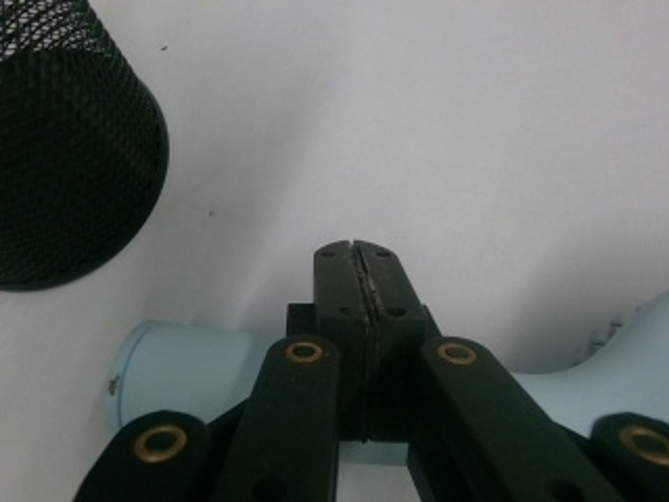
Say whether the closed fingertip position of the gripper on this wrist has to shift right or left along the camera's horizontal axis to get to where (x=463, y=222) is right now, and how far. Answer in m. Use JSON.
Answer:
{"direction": "right", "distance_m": 0.035}

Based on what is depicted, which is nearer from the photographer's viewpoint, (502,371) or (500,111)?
(502,371)

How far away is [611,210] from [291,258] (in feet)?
0.321

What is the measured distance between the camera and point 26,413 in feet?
0.410

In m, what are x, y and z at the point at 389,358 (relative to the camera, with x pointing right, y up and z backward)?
(0.009, -0.018, -0.078)

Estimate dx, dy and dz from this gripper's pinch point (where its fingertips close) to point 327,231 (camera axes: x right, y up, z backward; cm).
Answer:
(-0.6, 1.4, -2.5)

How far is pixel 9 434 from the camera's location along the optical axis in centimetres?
12.4

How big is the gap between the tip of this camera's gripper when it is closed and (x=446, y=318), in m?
0.036

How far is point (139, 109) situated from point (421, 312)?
10.0 centimetres

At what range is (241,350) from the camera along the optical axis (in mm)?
86

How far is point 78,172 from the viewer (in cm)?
10.6

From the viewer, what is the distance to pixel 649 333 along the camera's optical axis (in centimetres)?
9.9

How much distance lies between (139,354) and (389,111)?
0.351ft

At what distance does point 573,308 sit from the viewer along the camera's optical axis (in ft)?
0.437

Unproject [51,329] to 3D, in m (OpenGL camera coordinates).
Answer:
(-0.085, -0.023, -0.131)

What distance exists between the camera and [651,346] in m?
0.097

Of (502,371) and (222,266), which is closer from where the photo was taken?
(502,371)

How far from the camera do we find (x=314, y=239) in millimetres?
138

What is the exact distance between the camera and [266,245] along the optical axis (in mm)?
138

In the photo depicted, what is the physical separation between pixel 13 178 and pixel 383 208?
0.096 m

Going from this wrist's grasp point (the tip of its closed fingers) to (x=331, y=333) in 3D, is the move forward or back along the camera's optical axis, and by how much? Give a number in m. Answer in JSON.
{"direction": "back", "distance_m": 0.036}

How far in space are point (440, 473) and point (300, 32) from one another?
0.473 feet

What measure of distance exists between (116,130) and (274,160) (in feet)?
0.160

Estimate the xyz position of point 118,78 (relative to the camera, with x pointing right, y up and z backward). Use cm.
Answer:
(-5.6, 4.5, -11.4)

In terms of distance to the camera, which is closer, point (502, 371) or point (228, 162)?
point (502, 371)
